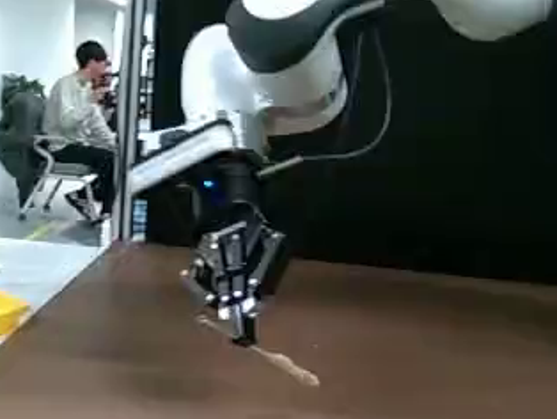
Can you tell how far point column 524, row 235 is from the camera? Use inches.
Approximately 60.1 inches.
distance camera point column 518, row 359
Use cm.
About 103.1 centimeters from the camera.
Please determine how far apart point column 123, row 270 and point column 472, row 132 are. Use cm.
My estimate is 78.9 centimeters.
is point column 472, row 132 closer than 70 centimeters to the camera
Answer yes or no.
no
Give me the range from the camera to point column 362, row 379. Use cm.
Roughly 90.4 centimeters.
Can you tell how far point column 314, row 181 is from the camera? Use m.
Maybe 1.528 meters.
